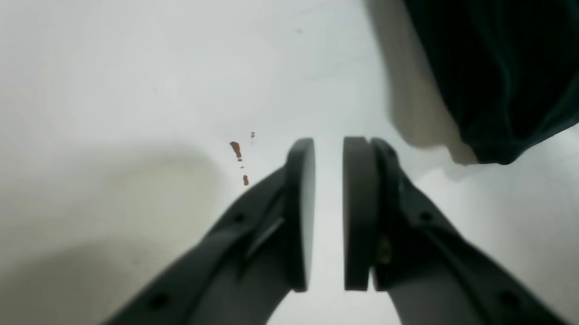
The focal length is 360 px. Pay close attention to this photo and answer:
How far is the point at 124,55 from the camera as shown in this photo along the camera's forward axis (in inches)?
7.71

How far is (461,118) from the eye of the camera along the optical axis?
200 millimetres

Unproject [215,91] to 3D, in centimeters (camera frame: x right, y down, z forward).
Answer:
(-3.7, -3.7, 19.5)

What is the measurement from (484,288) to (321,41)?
174 mm

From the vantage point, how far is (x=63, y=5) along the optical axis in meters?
0.199

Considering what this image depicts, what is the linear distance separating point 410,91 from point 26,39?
0.655 ft

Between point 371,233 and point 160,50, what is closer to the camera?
point 371,233

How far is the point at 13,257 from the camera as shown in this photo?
0.575 feet

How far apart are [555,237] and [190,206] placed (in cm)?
21.9

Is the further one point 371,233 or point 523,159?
point 523,159

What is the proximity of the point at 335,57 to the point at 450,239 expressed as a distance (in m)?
0.152

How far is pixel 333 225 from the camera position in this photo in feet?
0.616

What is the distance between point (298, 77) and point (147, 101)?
7.8 centimetres

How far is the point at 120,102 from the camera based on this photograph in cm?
19.1

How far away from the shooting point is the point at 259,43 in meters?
0.202

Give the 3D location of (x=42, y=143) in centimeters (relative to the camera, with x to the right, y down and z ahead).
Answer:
(-11.5, -0.8, 18.5)

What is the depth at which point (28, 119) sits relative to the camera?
18.7 centimetres

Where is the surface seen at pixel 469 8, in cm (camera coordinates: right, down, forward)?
(10.4, -8.9, 19.7)

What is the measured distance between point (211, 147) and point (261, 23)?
7.5cm

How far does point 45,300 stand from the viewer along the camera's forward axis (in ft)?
0.565

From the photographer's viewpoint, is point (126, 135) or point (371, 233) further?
point (126, 135)
